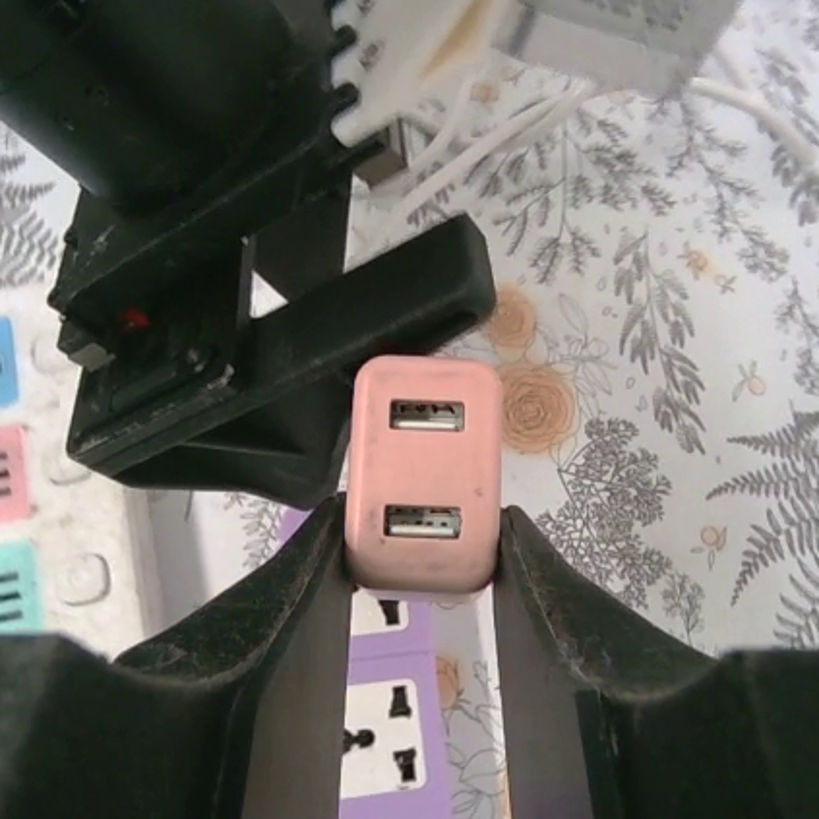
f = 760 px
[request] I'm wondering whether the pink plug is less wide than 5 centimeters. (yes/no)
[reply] Yes.
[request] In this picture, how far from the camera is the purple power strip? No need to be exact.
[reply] 25 centimeters.
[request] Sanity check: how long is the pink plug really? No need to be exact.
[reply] 4 centimeters.
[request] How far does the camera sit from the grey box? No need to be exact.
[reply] 13 centimeters.
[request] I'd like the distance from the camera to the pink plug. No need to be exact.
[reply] 13 centimeters.
